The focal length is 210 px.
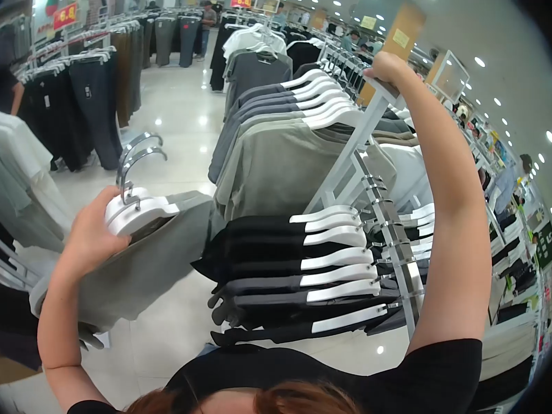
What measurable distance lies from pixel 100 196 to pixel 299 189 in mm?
482

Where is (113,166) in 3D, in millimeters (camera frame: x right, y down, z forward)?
(-1622, -411, 1636)

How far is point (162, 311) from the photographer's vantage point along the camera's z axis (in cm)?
103.1

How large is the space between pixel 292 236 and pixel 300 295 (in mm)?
124

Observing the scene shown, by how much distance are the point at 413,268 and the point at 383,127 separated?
0.569 metres

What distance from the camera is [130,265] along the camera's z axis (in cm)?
30.9

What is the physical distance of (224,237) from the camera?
0.472 metres

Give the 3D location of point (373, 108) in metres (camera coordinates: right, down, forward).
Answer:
(0.187, -0.183, 0.339)

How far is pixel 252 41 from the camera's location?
1.363 m

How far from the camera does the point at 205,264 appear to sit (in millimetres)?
532

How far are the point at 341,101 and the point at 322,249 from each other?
1.089 ft

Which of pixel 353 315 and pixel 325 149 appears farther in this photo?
pixel 325 149

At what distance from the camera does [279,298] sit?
14.58 inches

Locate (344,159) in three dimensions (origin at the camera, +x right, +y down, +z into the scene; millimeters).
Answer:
(151, -104, 441)

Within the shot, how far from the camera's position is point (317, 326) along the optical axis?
12.74 inches

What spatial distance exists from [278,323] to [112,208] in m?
0.597

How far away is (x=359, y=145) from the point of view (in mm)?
391

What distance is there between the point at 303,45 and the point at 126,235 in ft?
7.560

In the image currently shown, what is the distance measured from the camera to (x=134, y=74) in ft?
4.556
